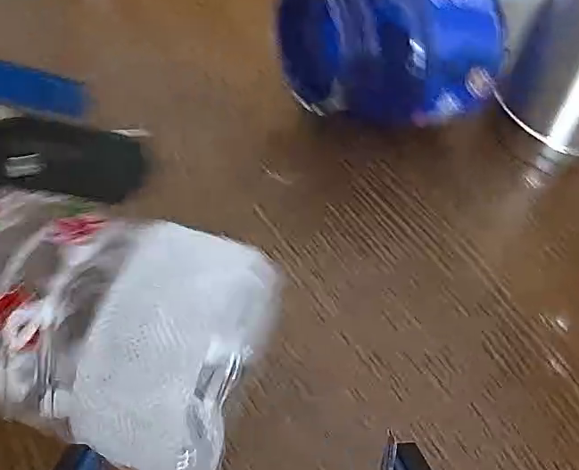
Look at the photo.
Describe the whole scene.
Several objects lie around the edges of a brown, wood-look surface, leaving much of the middle and lower right bare. A shiny blue object and a silvery one are at the top, while a black item, a blue item and a clear and white item with red markings are on the left. The image is blurred, as if the camera was moving.
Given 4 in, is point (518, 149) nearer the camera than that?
no
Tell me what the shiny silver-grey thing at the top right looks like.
It looks like a smooth, rounded metallic container, only partly in view.
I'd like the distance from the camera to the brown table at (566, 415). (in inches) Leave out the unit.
6.6
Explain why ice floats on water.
Ice floats because water expands as it freezes, making ice less dense than liquid water.
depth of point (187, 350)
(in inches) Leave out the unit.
4.2
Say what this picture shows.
A blurry view from above shows a clear and white plastic-like item, a shiny blue object, a metallic object and some dark and blue items on a brown wood-look surface.
